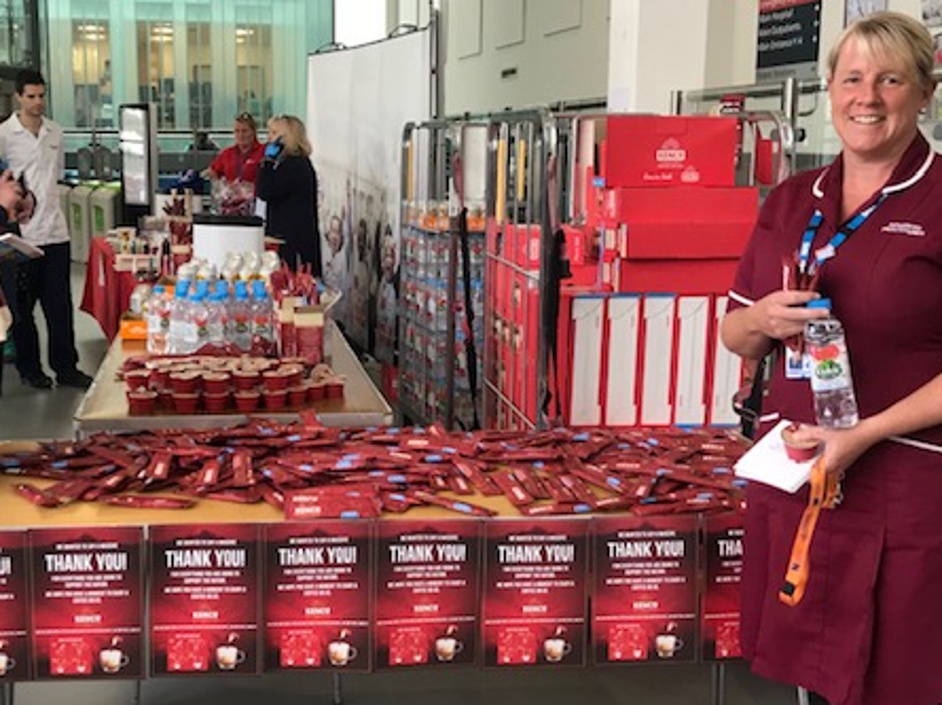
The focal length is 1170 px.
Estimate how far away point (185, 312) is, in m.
3.70
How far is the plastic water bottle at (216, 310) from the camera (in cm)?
371.9
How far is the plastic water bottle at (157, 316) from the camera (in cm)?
378.5
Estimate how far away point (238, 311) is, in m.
3.75
